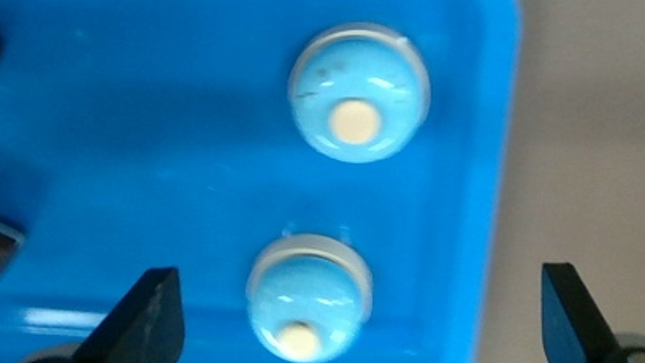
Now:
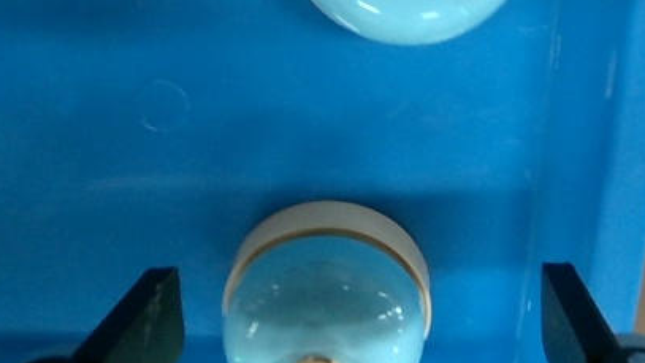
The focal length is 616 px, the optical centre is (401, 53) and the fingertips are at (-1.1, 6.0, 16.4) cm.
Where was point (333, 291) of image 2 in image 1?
[309, 286]
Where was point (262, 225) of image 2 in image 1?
[270, 245]
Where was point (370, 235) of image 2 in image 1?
[331, 256]
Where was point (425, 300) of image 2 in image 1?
[363, 293]
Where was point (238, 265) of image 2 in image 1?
[256, 268]
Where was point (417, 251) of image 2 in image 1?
[363, 263]
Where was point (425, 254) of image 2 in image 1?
[367, 266]
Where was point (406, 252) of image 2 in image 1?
[354, 265]
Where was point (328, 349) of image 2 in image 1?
[306, 318]
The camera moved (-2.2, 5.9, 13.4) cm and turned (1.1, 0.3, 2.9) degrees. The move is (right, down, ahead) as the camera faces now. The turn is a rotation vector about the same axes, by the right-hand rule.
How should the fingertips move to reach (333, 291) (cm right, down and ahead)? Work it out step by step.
Match in image 1: (309, 286)
Lens distortion: small, but the point shifts too little to triangulate reliably
Estimated depth ≈ 16.4 cm
Right of the camera = (x - centre x) · depth / focal length = (333 - 401) · 16.4 / 616 = -1.8 cm
Down from the camera = (y - centre y) · depth / focal length = (291 - 53) · 16.4 / 616 = 6.3 cm
From the fingertips = (right, down, depth) - fingertips = (-1.8, 6.3, 16.4) - (-1.1, 6.0, 16.4) = (-0.7, 0.3, 0.0) cm
Between the fingers? yes
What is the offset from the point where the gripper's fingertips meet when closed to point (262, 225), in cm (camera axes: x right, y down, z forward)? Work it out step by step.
Match in image 1: (270, 245)
Lens distortion: small
With the camera's turn undone = (270, 245) rotated by (-1.1, -0.3, -2.9) degrees = (276, 265)
Parallax in y = 265 - 225 = 40 px
Pixels from centre = 265 - 53 = 212 px
Depth = (focal length · move down - pixels from centre · move ahead) / parallax = (616 · 5.9 - 212 · 13.4) / 40 = (3634.4 - 2840.8) / 40 = 793.6 / 40 = 19.8 cm
Right of the camera = (x - centre x) · depth / focal length = (262 - 401) · 19.8 / 616 = -4.5 cm
Down from the camera = (y - centre y) · depth / focal length = (225 - 53) · 19.8 / 616 = 5.5 cm
From the fingertips = (right, down, depth) - fingertips = (-4.5, 5.5, 19.8) - (-1.1, 6.0, 16.4) = (-3.4, -0.5, 3.4) cm
Between the fingers? no
